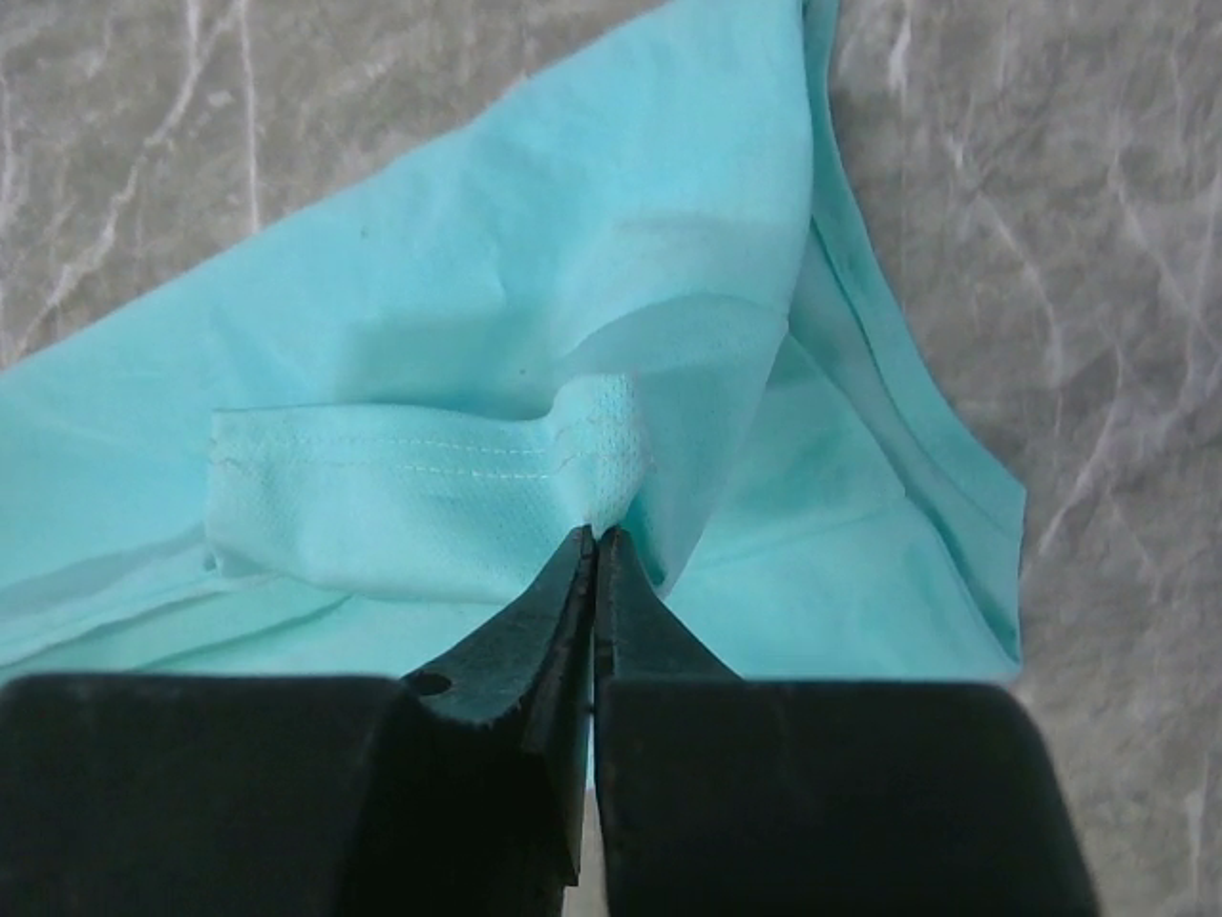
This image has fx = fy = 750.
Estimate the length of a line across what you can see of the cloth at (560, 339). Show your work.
True size ≈ 30.1 cm
Opposite edges: (69, 339), (909, 339)
Size in the image = 909 − 69 = 840 px
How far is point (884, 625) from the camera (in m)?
0.250
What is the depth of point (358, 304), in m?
0.258
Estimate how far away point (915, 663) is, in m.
0.249
